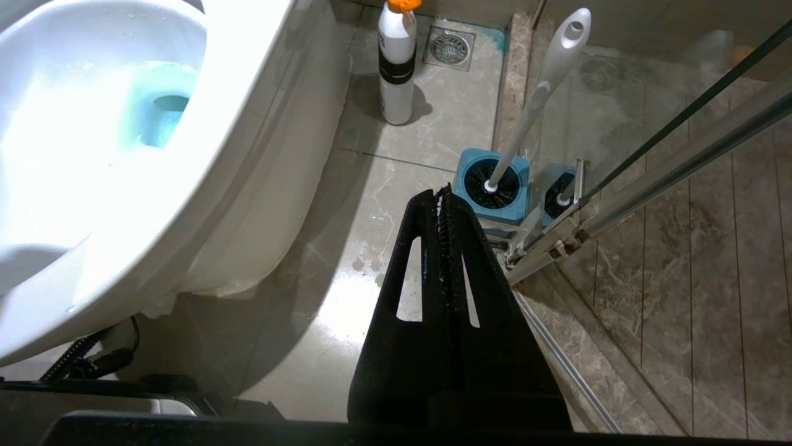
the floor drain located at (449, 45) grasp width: 9 centimetres
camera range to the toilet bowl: 53 centimetres
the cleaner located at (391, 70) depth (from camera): 63 centimetres
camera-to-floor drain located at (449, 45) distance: 83 centimetres
